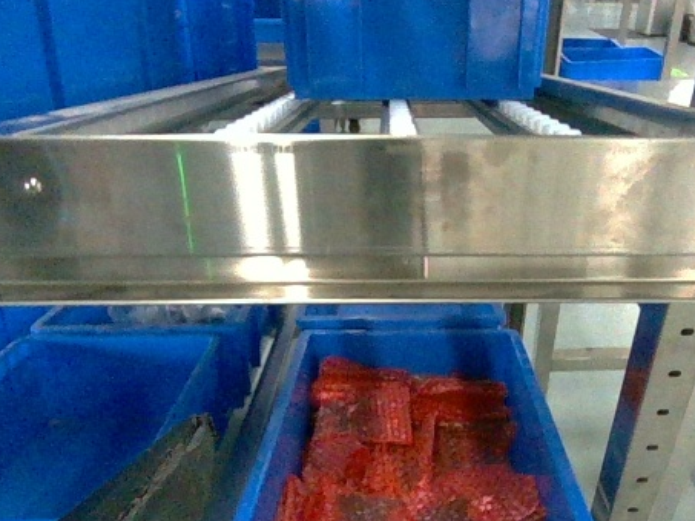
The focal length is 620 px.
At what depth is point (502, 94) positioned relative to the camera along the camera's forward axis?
0.795m

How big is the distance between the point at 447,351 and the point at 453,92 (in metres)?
0.409

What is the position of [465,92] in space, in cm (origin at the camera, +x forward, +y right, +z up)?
(80.0, 15.4, 21.8)

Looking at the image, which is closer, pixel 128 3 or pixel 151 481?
pixel 151 481

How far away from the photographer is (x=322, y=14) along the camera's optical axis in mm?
786

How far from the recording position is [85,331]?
1.021m

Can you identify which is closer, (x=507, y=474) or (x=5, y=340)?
(x=507, y=474)

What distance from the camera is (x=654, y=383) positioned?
56.2cm

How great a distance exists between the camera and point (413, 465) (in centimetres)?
78.8

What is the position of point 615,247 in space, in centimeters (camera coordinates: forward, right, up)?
(34.2, 15.4, 0.8)

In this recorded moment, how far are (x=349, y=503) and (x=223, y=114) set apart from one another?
19.39 inches

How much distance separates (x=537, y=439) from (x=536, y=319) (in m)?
0.573

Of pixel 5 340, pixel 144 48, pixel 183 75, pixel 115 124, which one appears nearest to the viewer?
pixel 115 124

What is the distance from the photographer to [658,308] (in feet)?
1.750

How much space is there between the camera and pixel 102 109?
19.07 inches

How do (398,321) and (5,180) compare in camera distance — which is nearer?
(5,180)

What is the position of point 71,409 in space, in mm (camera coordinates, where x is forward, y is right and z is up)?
(1050, -455, -249)

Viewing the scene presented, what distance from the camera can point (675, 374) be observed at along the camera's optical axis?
55.5 centimetres

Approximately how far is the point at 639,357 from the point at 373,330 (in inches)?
18.90

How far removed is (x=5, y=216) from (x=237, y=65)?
78.8 cm

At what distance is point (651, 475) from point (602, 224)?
0.423 m

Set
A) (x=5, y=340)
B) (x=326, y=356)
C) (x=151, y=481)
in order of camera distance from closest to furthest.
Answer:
(x=151, y=481)
(x=326, y=356)
(x=5, y=340)

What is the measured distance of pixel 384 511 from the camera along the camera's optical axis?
0.699 meters
